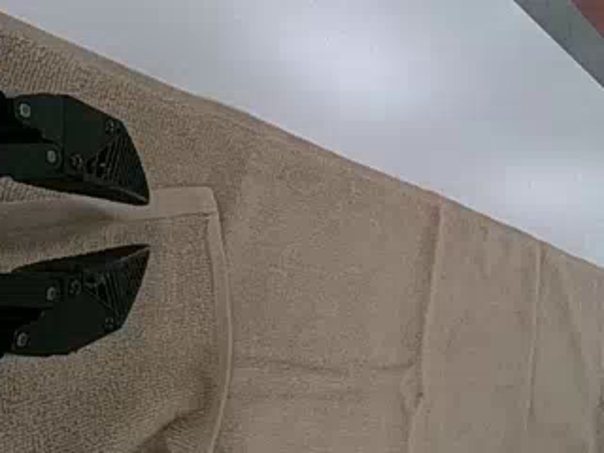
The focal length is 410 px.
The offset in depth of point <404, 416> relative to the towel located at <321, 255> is 5.0 cm.
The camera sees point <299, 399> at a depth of 28.0 cm.
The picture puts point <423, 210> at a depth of 36.1 cm.
